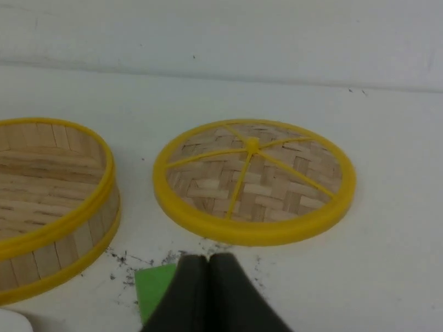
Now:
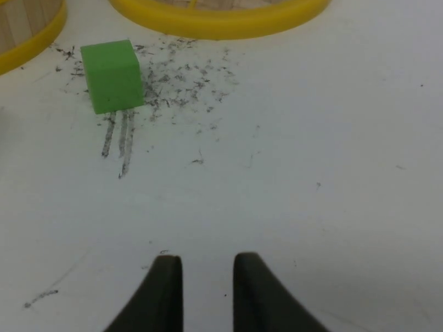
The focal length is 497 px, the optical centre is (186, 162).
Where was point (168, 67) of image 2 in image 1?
hidden
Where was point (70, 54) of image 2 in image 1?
[123, 259]
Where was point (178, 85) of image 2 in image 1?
hidden
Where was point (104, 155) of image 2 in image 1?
out of view
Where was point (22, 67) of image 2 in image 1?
[82, 274]
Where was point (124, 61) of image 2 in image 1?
hidden
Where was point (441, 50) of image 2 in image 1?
out of view
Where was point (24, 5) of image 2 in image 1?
[88, 226]
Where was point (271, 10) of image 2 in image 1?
[297, 222]
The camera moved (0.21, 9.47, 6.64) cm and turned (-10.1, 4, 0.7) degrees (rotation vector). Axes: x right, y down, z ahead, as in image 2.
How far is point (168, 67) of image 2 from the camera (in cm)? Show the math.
Match in image 1: hidden, so can't triangulate
Depth by eye ≈ 37.7 cm
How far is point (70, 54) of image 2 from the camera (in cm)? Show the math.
Match in image 1: (123, 259)
Lens distortion: small
Corrected for the turn = (123, 259) rotated by (10.1, -4, -0.7) degrees = (89, 172)
Parallax in y = 172 - 54 = 118 px
Pixels from centre = 172 - 162 = 10 px
Depth = (focal length · move down - pixels from centre · move ahead) / parallax = (497 · 9.47 - 10 · 6.64) / 118 = (4706.59 - 66.4) / 118 = 4640.19 / 118 = 39.3 cm
